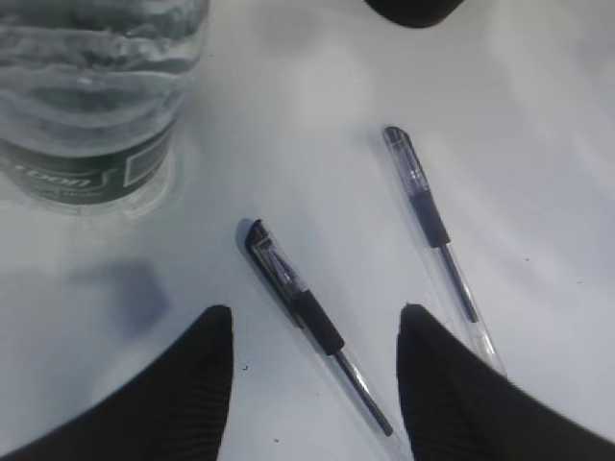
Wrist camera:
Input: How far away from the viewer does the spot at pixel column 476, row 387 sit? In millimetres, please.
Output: Maybe 81 millimetres.
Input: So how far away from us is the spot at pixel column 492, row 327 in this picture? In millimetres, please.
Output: The spot at pixel column 492, row 327 sits about 256 millimetres away.
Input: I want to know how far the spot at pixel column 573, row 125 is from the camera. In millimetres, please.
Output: The spot at pixel column 573, row 125 sits about 321 millimetres away.
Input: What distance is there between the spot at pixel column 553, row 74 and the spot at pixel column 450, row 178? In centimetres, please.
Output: Approximately 13 centimetres.
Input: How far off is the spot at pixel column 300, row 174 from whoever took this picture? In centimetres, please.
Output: The depth is 23 centimetres.
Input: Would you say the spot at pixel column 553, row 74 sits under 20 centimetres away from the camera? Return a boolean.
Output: False
